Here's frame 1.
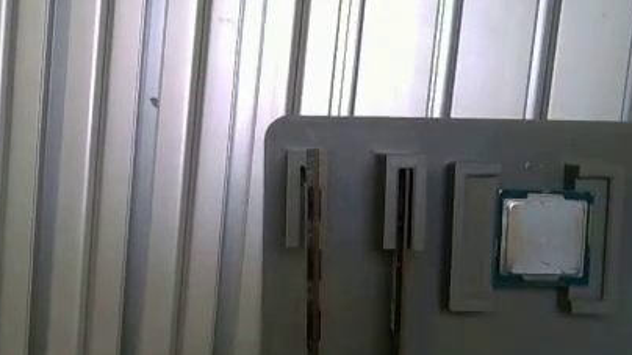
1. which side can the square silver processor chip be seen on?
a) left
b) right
b)
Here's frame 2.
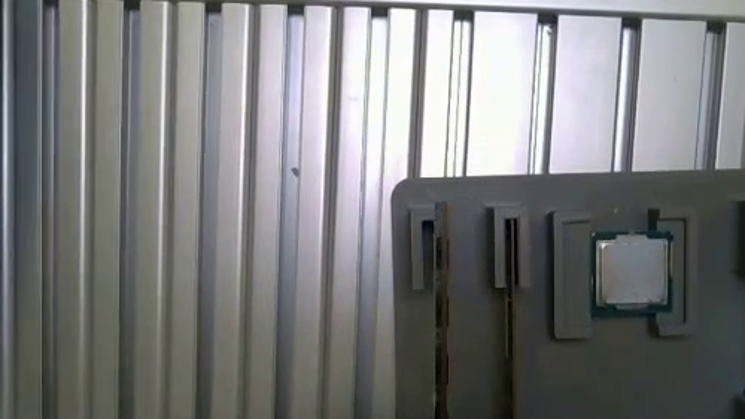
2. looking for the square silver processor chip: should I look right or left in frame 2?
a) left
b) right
b)
